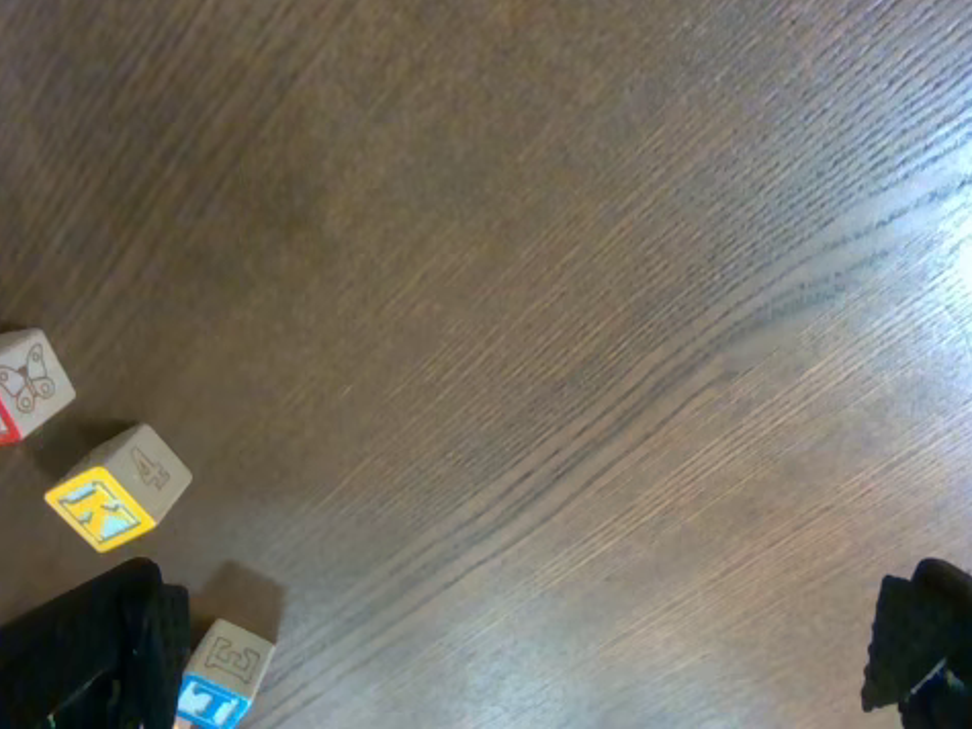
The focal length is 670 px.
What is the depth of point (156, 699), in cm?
8.5
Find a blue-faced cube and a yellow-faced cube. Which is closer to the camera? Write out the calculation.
Blue-faced cube: pixel (230, 658), depth ≈ 28.8 cm
Yellow-faced cube: pixel (117, 494), depth ≈ 23.4 cm
Comparison: 23.4 < 28.8
Closer: yellow-faced cube
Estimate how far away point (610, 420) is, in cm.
24.7
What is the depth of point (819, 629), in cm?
28.7
